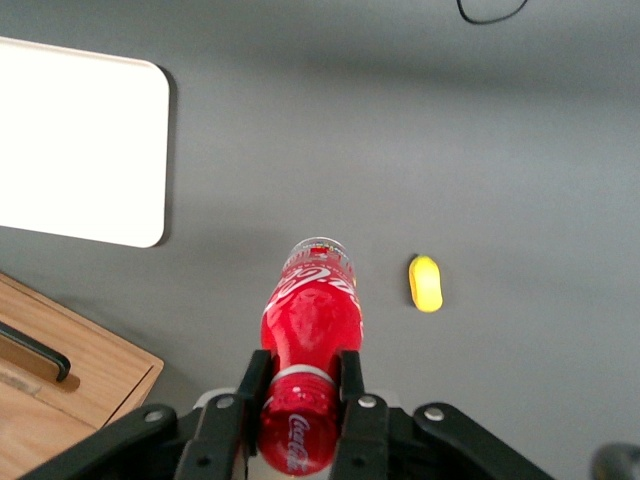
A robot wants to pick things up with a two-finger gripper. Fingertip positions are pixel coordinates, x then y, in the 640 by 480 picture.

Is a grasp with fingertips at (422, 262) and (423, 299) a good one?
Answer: No

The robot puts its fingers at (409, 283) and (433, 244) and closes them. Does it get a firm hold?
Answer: No

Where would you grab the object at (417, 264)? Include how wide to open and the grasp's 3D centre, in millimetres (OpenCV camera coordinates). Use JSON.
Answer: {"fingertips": [[403, 283], [442, 278]], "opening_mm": 60, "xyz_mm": [148, 61, 579]}

